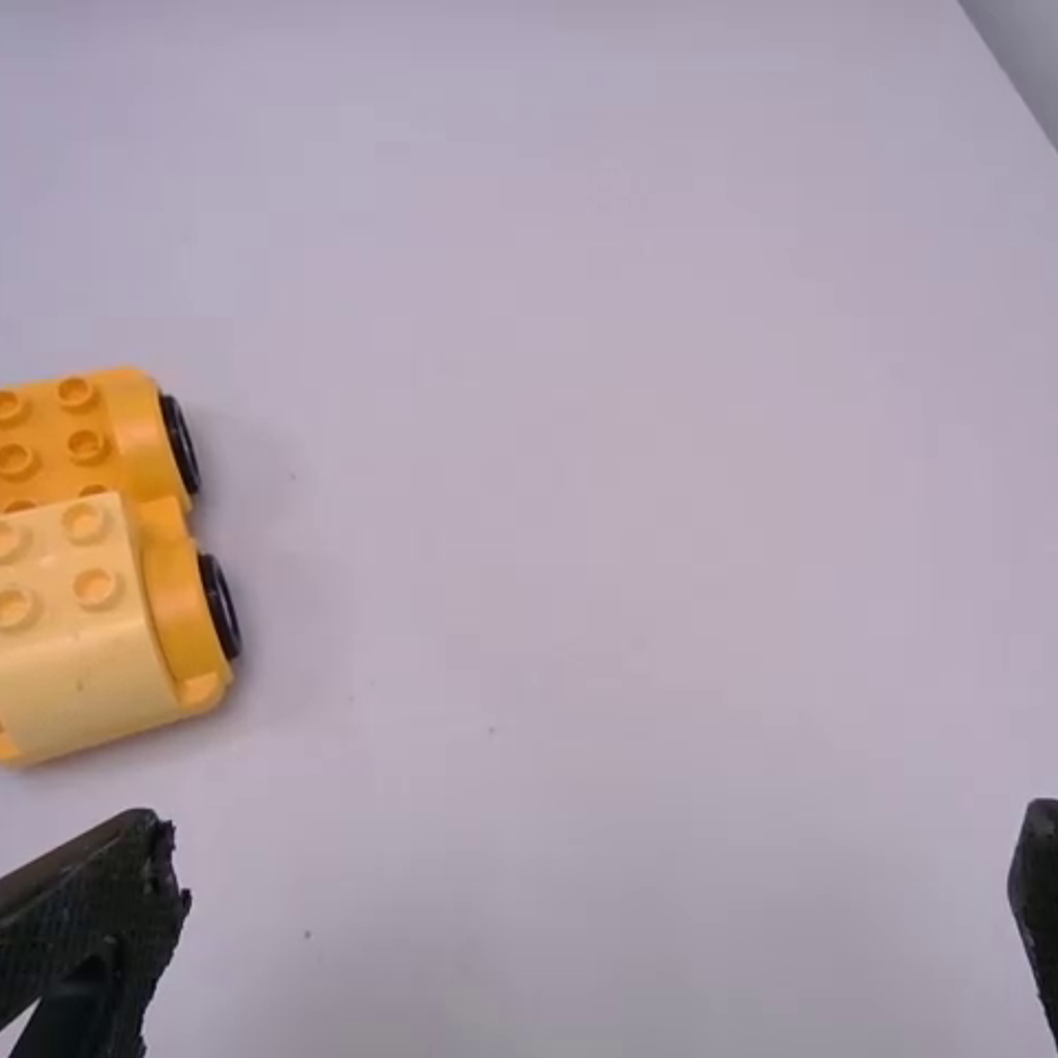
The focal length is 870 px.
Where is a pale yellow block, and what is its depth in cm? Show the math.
Position in the image: (78, 631)
Opposite edges: (34, 511), (91, 744)
Apparent size = sqrt((91 - 34)^2 + (744 - 511)^2) = 240 px
True size: about 5.2 cm
Depth = focal length * true size / apparent size = 870 * 5.2 / 240 = 18.9 cm
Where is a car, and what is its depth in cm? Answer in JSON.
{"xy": [67, 560], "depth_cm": 18.2}
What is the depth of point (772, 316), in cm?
30.5
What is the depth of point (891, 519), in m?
0.28
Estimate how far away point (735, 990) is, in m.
0.21
